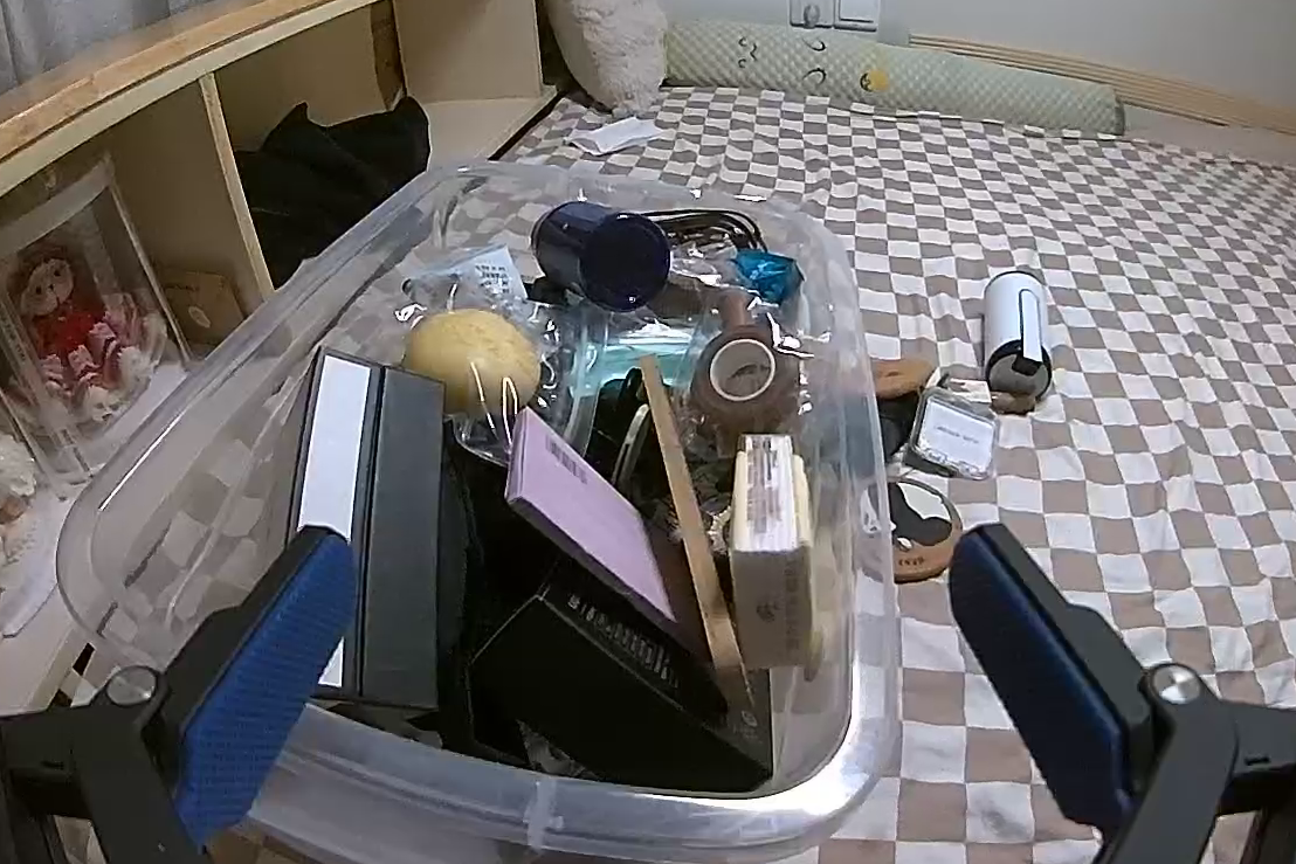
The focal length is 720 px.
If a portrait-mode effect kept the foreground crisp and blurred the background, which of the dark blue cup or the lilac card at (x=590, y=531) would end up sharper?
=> the lilac card
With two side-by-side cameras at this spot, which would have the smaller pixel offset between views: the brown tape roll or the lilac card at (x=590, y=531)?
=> the brown tape roll
